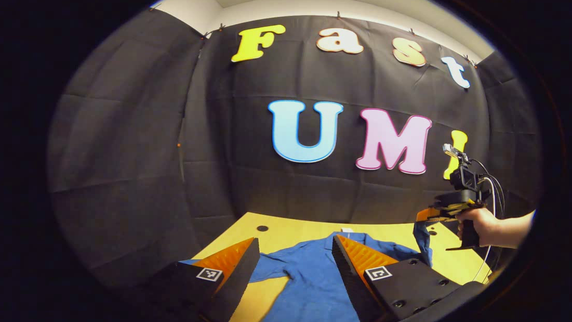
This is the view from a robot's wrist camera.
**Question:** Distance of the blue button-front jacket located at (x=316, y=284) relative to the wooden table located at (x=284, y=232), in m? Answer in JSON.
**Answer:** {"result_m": 0.341}

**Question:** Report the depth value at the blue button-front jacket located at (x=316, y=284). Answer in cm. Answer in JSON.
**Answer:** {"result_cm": 31.1}

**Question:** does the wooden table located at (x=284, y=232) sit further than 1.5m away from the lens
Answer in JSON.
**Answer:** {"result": false}

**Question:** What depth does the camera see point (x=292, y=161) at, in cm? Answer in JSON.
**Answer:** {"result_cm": 74.4}

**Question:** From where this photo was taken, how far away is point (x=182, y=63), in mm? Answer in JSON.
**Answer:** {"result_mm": 650}

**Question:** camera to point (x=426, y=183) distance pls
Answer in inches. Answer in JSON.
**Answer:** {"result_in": 22.9}

